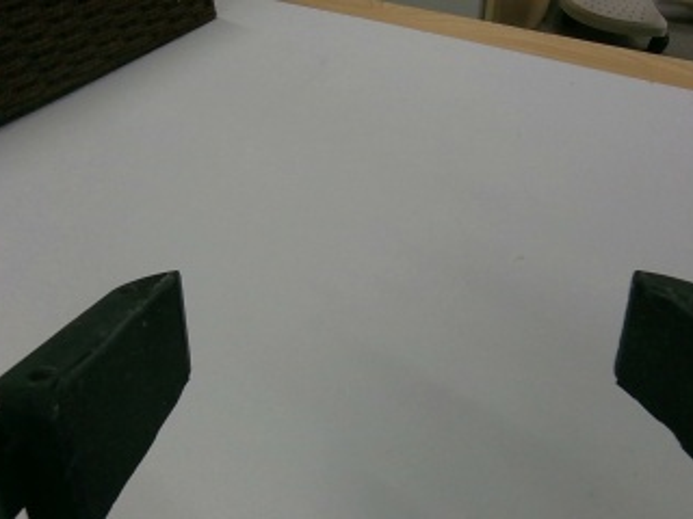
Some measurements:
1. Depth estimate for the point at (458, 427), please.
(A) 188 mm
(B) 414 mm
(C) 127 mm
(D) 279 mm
(A) 188 mm
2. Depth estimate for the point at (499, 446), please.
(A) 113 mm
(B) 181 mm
(B) 181 mm
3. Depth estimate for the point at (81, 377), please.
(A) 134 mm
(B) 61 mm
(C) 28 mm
(B) 61 mm
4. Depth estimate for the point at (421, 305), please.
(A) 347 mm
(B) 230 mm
(B) 230 mm
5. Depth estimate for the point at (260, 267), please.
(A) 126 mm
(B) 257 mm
(B) 257 mm
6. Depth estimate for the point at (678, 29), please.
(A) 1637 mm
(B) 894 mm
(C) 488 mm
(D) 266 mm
(A) 1637 mm
